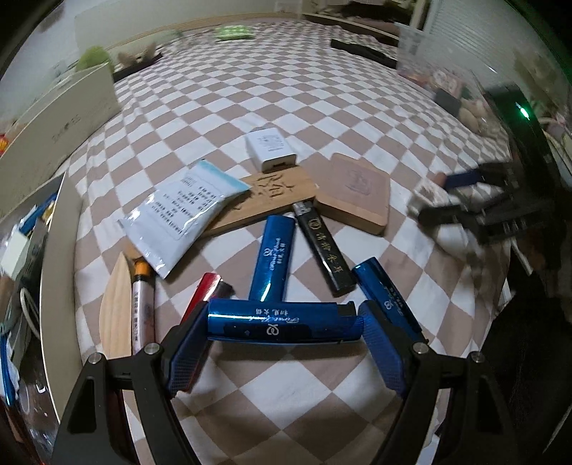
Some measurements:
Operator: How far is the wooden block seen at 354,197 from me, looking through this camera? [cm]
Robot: 17.3 centimetres.
